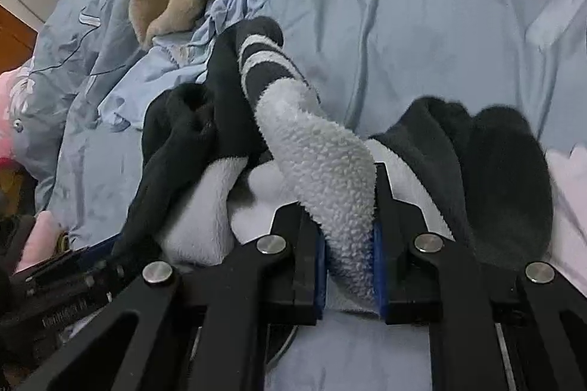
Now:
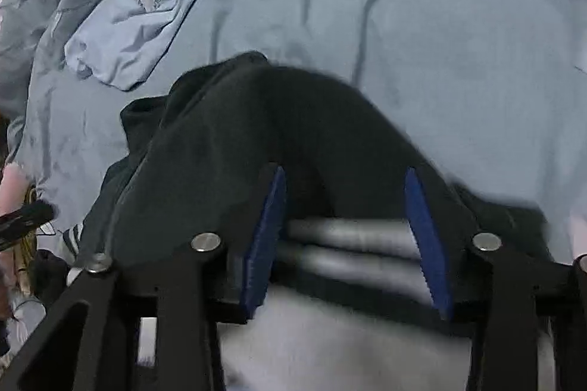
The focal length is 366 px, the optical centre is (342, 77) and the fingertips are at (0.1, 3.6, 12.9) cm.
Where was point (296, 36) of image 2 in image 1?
[313, 62]
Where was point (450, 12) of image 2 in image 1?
[427, 26]
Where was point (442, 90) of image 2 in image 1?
[427, 81]
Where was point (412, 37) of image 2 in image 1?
[401, 49]
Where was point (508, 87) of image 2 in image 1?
[477, 68]
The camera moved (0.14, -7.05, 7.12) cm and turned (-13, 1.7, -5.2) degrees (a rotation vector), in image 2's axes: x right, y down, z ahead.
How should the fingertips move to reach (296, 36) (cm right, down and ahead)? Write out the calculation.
Same point in image 1: (313, 62)
Lens distortion: small
Corrected for the turn = (313, 62) rotated by (13, -1.7, 5.2) degrees = (306, -27)
Parallax in y = -27 - 36 = -63 px
Pixels from centre = -27 - 77 = -104 px
Depth = (focal length × move down - pixels from centre × move ahead) / parallax = (366 × (-7.05) - (-104) × 7.12) / (-63) = (-2580.3 - (-740.48)) / (-63) = -1839.82 / (-63) = 29.2 cm
Right of the camera = (x - centre x) × depth / focal length = (296 - 342) × 29.2 / 366 = -3.7 cm
Down from the camera = (y - centre y) × depth / focal length = (36 - 77) × 29.2 / 366 = -3.3 cm
From the fingertips = (right, down, depth) - fingertips = (-3.7, -3.3, 29.2) - (0.1, 3.6, 12.9) = (-3.8, -6.9, 16.3) cm
Between the fingers? no
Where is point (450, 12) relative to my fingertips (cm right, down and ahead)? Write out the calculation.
Same point in image 1: (427, 26)
Lens distortion: small
Corrected for the turn = (427, 26) rotated by (13, -1.7, 5.2) degrees = (429, -54)
Parallax in y = -54 - 12 = -66 px
Pixels from centre = -54 - 77 = -131 px
Depth = (focal length × move down - pixels from centre × move ahead) / parallax = (366 × (-7.05) - (-131) × 7.12) / (-66) = (-2580.3 - (-932.72)) / (-66) = -1647.58 / (-66) = 25.0 cm
Right of the camera ≈ 7.7 cm
Down from the camera ≈ -4.6 cm
From the fingertips = (right, down, depth) - fingertips = (7.7, -4.6, 25.0) - (0.1, 3.6, 12.9) = (7.6, -8.2, 12.1) cm
Between the fingers? no
